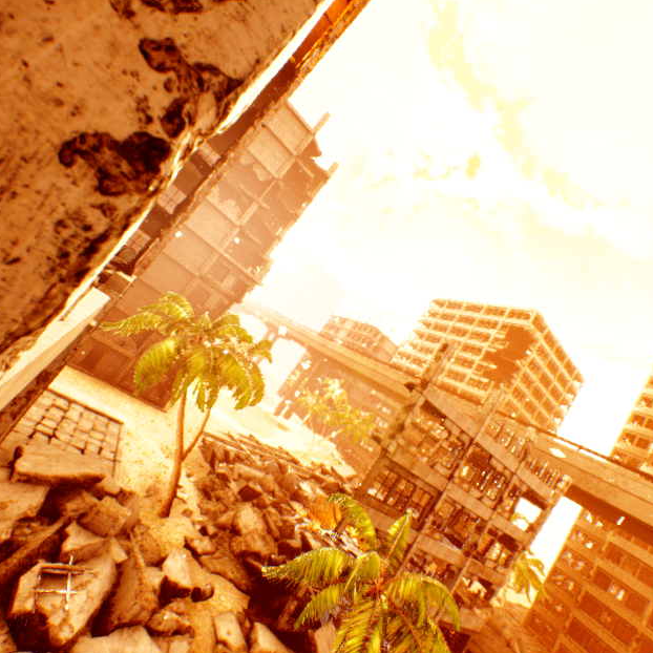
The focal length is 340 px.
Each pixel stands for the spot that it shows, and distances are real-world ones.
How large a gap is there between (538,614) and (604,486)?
27903mm

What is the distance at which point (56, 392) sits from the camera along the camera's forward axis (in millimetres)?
21512

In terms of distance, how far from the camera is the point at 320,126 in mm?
34682

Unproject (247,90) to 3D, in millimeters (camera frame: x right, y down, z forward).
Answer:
(-170, -508, 721)

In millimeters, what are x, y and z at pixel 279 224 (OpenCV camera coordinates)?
(-6133, -13560, 44387)

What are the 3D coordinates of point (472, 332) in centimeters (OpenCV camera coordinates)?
(2912, 113, 6643)

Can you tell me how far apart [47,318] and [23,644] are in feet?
41.3

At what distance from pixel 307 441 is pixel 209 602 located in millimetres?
56940

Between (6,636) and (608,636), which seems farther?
(608,636)

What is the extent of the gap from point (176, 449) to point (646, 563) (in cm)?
4876

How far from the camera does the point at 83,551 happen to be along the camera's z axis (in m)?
10.4

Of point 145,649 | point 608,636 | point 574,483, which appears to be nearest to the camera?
point 145,649

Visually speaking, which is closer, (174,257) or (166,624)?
(166,624)

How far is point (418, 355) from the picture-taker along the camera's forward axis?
240ft

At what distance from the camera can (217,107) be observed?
2.35 feet

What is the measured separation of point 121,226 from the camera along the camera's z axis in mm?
650

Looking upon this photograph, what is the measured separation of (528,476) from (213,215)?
106ft

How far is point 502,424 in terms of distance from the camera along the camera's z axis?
62.9ft

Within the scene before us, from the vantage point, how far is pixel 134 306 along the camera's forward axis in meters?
30.0

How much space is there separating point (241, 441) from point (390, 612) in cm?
3240

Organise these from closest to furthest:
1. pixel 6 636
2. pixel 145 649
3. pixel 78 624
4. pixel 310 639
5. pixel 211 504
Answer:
1. pixel 6 636
2. pixel 78 624
3. pixel 145 649
4. pixel 310 639
5. pixel 211 504

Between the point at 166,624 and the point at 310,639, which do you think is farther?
the point at 310,639

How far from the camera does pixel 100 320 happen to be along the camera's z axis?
29.9 feet
